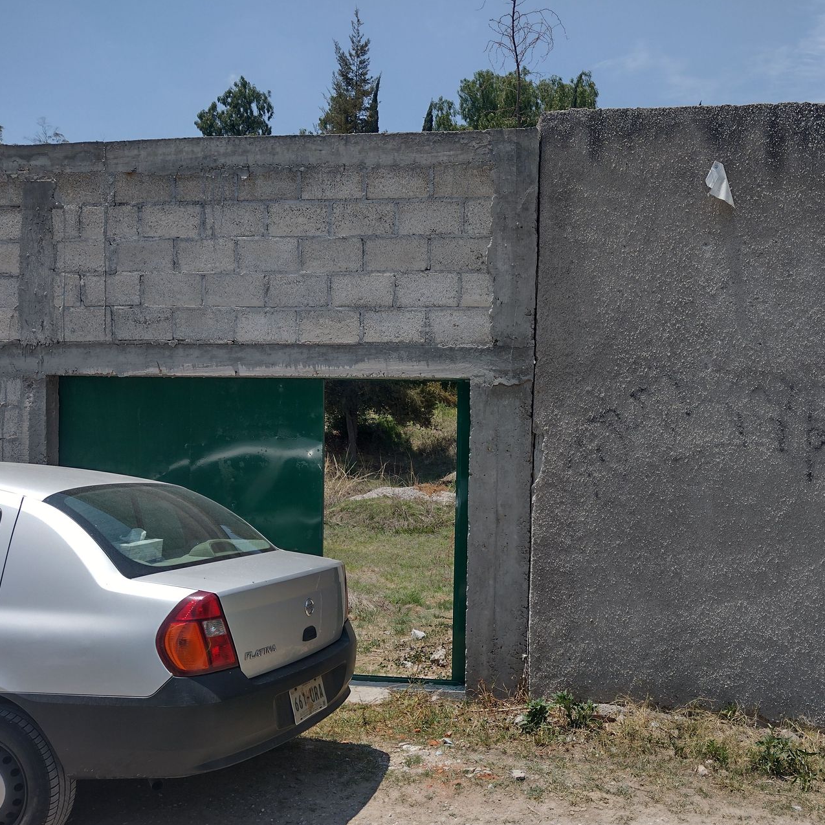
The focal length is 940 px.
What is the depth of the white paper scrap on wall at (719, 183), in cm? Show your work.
Edges: (716, 160), (731, 207)
Actual size ≈ 28.2 cm
Size in the image = sqrt((731 - 716)^2 + (207 - 160)^2) = 49 px
Depth = focal length * actual size / size in the image = 940 * 28.2 / 49 = 541.0 cm
